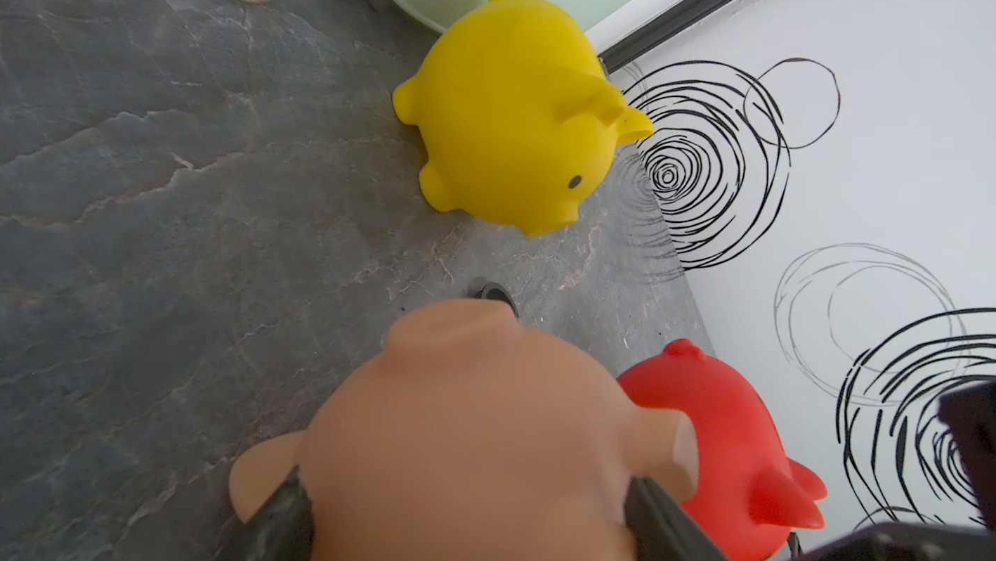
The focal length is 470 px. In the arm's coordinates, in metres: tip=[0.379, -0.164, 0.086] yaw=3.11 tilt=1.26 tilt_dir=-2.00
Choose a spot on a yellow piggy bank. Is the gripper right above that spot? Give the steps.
Yellow piggy bank: pixel (509, 100)
Where the gripper would land: (466, 493)
Gap right in the picture ≈ 0.047 m
Gap up in the picture ≈ 0.158 m
Picture right, in the arm's axes = (cos(yaw), sin(yaw)) = (cos(3.11), sin(3.11)) = (-1.000, 0.032)
Picture up, in the arm's axes = (-sin(yaw), cos(yaw)) = (-0.032, -1.000)
Move = gap right × picture right + gap up × picture up = 0.047 × (-1.000, 0.032) + 0.158 × (-0.032, -1.000) = (-0.052, -0.156) m
Target = tip + move = (0.379, -0.164) + (-0.052, -0.156) = (0.327, -0.320) m
Distance to move = √((-0.052)² + (-0.156)²) = 0.164 m
Lined up (within 0.02 m)? 0.164 ≥ 0.02, so no
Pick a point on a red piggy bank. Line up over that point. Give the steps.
Red piggy bank: pixel (758, 492)
Where the gripper would land: (466, 493)
Gap right in the picture ≈ 0.221 m
Gap up in the picture ≈ 0.019 m
Picture right, in the arm's axes = (cos(yaw), sin(yaw)) = (cos(3.11), sin(3.11)) = (-1.000, 0.032)
Picture up, in the arm's axes = (-sin(yaw), cos(yaw)) = (-0.032, -1.000)
Move = gap right × picture right + gap up × picture up = 0.221 × (-1.000, 0.032) + 0.019 × (-0.032, -1.000) = (-0.222, -0.012) m
Target = tip + move = (0.379, -0.164) + (-0.222, -0.012) = (0.157, -0.176) m
Distance to move = √((-0.222)² + (-0.012)²) = 0.222 m
Lined up before moving (within 0.02 m)? 0.222 ≥ 0.02, so no
